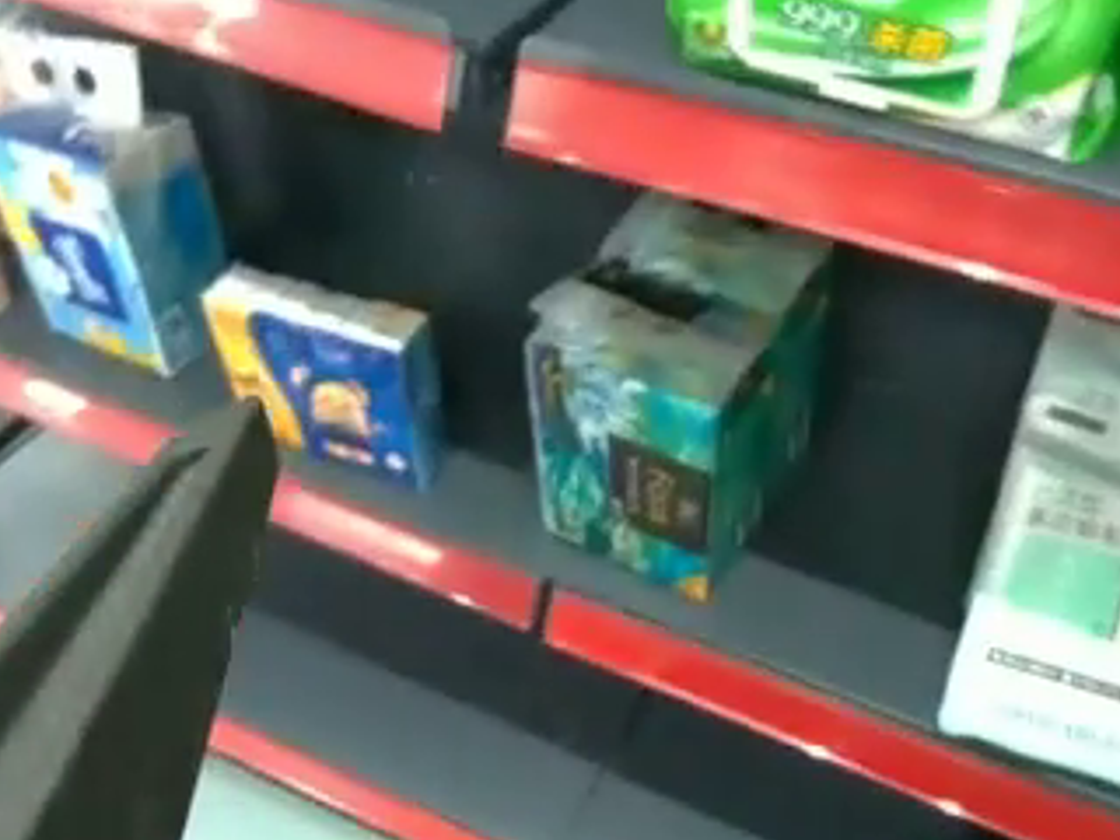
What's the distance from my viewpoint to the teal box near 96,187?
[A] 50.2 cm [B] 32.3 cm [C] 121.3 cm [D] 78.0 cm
[D] 78.0 cm
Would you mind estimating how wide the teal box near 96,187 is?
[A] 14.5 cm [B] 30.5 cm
[A] 14.5 cm
